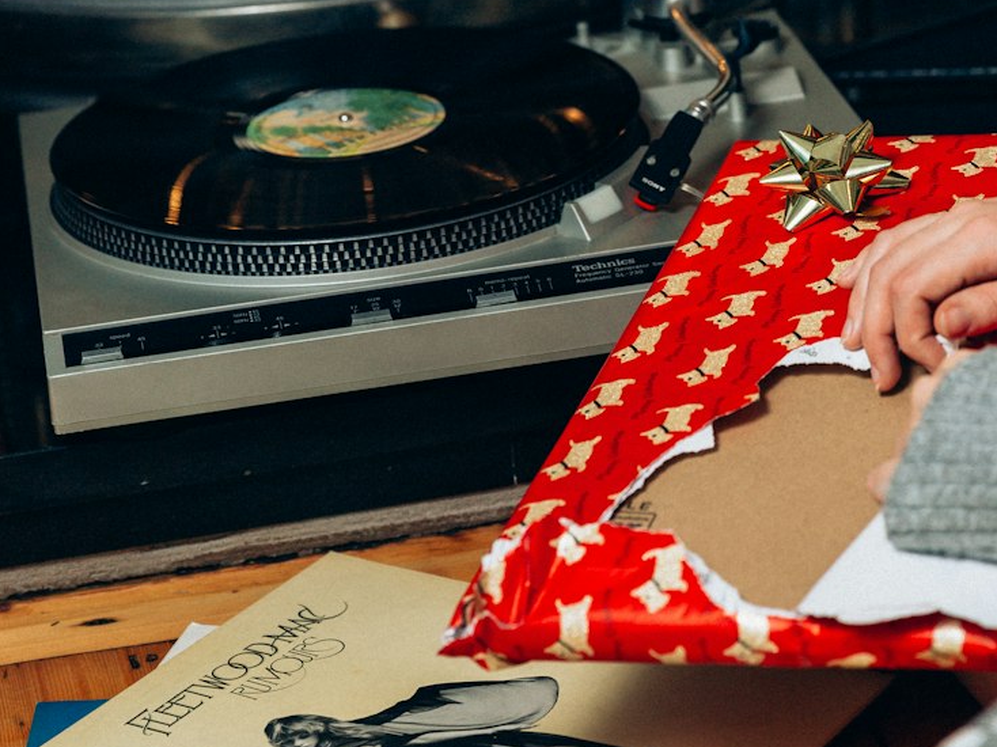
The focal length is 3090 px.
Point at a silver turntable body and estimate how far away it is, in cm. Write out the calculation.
Location: (410, 306)
Endpoints: (50, 372), (850, 122)
Apparent span = √((850 − 50)² + (372 − 122)²) = 838 px
Actual span ≈ 41.6 cm
Depth = focal length × actual span / apparent span = 3090 × 41.6 / 838 = 153.4 cm
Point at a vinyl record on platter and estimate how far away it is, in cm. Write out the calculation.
Location: (345, 151)
Endpoints: (56, 188), (635, 114)
Apparent span = √((635 − 56)² + (188 − 114)²) = 584 px
Actual span ≈ 30.6 cm
Depth = focal length × actual span / apparent span = 3090 × 30.6 / 584 = 161.9 cm
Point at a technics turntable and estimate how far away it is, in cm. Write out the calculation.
Location: (389, 201)
Endpoints: (40, 294), (827, 79)
Apparent span = √((827 − 40)² + (294 − 79)²) = 816 px
Actual span ≈ 41.5 cm
Depth = focal length × actual span / apparent span = 3090 × 41.5 / 816 = 157.2 cm
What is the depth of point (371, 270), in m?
1.527
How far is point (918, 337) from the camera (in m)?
1.263
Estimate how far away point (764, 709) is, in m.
1.308
